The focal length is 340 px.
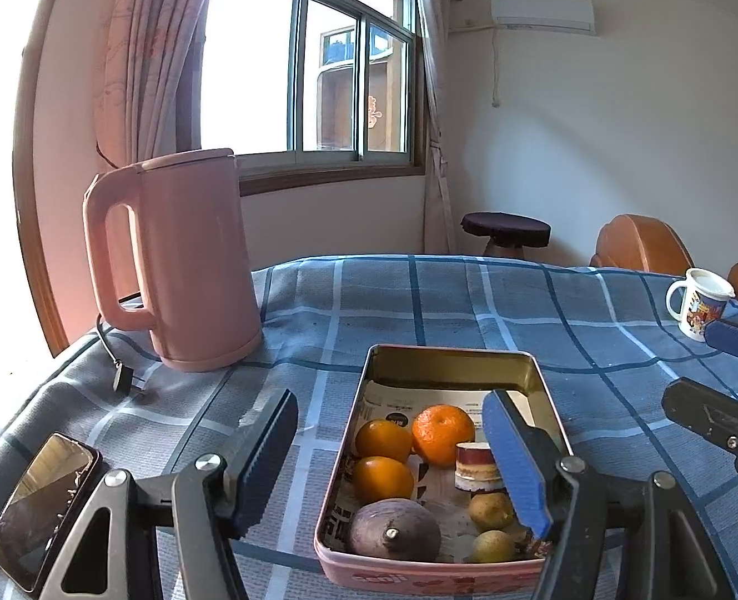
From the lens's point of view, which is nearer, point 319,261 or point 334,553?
point 334,553

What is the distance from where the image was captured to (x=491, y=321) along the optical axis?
0.412 metres

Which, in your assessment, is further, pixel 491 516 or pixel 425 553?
pixel 491 516

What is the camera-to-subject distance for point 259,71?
114.6 centimetres

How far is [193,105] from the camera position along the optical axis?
2.885 feet

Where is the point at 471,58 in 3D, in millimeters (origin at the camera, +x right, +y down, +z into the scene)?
(786, -1929, 2130)

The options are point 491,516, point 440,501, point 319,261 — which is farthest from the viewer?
point 319,261

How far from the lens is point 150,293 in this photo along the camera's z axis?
0.994ft

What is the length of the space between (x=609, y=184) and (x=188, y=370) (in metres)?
2.694

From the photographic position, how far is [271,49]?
1.149m

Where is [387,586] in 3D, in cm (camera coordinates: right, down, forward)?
(0.7, 15.2, 13.3)

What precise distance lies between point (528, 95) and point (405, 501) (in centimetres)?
275.6

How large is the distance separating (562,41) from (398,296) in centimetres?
268.3

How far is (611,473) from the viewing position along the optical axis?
0.627 feet

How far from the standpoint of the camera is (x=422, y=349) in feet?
0.989

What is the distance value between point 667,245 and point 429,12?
2065 mm

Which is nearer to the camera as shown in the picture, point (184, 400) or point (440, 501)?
point (440, 501)

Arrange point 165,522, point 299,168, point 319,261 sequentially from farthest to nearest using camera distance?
point 299,168 > point 319,261 > point 165,522

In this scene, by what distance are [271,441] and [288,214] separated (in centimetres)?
140.5

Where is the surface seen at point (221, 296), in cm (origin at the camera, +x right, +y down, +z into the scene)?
(-15.7, -0.4, 33.9)

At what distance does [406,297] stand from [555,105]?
2464 millimetres

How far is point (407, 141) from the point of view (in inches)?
88.91

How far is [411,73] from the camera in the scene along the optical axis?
6.702 ft
